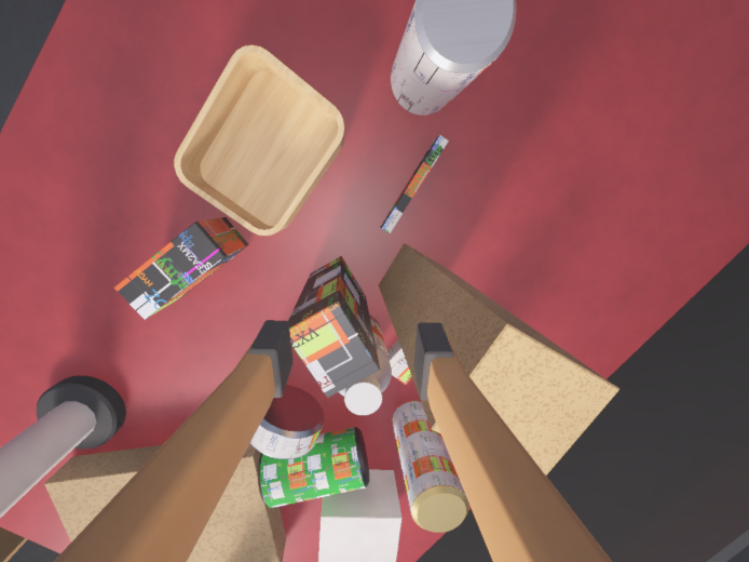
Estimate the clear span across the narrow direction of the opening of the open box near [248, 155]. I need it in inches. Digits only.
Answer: 3.9
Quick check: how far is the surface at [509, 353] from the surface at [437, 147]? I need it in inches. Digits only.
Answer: 9.8
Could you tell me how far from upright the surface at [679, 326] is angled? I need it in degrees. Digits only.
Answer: 0
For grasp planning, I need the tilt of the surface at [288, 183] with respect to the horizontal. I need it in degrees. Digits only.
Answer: 0
